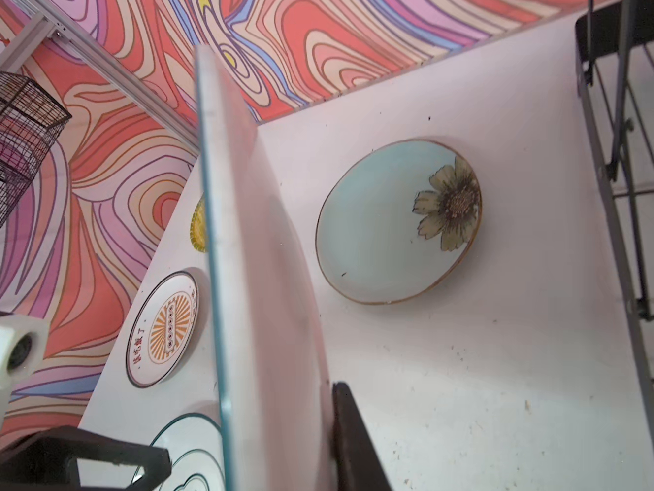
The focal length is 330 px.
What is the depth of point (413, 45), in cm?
52.5
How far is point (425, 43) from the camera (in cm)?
51.7
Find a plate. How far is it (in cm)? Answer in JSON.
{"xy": [401, 213], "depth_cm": 40.1}
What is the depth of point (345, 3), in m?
0.50
